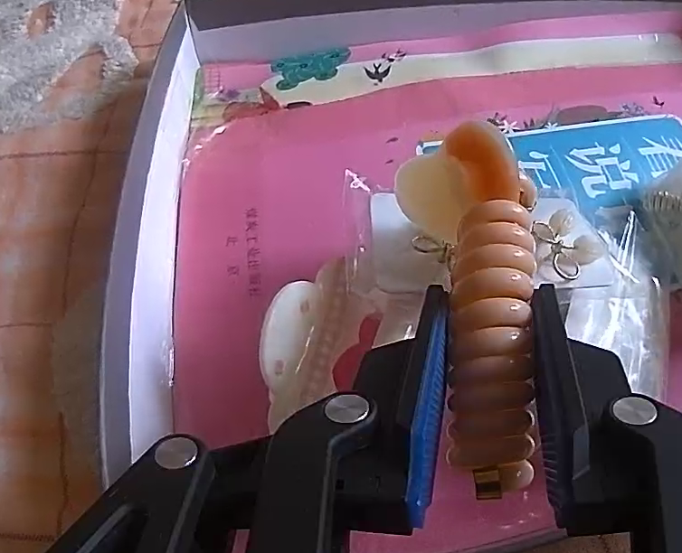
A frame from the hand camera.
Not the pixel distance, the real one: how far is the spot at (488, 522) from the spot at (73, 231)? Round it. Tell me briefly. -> About 18 cm.
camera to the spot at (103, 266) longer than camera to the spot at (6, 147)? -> No
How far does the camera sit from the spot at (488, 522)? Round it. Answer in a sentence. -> It's 14 cm away.
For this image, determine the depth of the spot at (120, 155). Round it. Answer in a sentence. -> The spot at (120, 155) sits about 22 cm away.
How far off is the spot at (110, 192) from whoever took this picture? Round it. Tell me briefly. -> Close to 21 cm.
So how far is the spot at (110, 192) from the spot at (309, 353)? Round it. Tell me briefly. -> Somewhere around 12 cm.
